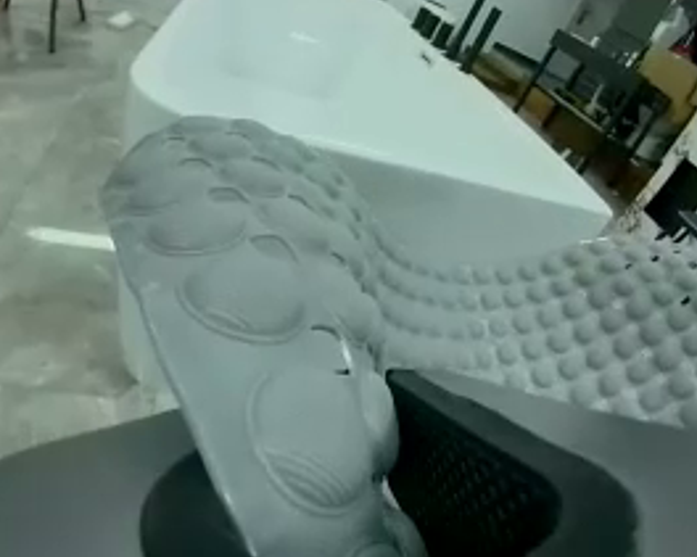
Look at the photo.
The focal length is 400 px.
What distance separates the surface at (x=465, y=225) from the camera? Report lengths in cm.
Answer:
The camera is 52.1 centimeters from the surface at (x=465, y=225).
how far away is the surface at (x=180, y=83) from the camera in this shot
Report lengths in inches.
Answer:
The depth is 14.3 inches.
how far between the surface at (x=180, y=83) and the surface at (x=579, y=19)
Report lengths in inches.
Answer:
roughly 227.6 inches
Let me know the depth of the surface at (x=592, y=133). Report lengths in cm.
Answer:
The surface at (x=592, y=133) sits about 258.9 centimeters away.
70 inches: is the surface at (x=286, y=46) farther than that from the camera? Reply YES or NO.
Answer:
NO
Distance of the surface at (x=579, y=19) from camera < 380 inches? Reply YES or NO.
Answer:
YES
